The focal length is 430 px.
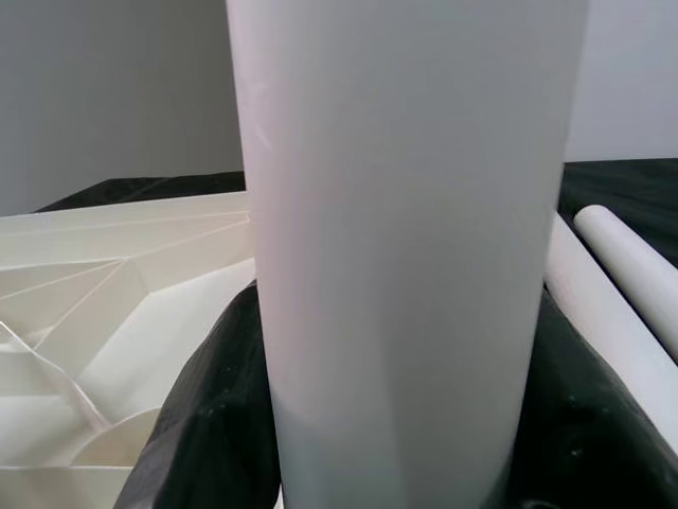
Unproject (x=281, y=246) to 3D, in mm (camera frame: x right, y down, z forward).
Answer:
(-8, 0, 55)

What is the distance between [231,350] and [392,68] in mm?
43

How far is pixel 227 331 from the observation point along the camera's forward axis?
66mm

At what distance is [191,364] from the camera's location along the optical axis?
6.4 centimetres

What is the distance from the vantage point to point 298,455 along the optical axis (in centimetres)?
6.1

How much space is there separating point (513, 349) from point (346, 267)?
0.025 meters

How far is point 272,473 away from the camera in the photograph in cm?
6.4

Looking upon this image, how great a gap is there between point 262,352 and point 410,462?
25 mm

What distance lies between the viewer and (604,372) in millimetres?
57

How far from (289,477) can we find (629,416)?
0.047 meters

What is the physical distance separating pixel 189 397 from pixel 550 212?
5.6cm

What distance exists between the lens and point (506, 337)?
0.055 meters

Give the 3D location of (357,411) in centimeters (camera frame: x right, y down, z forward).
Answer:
(0.2, 2.1, 5.5)

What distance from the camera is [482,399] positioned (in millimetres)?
55

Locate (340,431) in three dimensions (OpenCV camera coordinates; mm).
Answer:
(0, 24, 56)

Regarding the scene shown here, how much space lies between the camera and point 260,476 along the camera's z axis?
0.061 m

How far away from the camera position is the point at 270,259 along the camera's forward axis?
0.056 metres
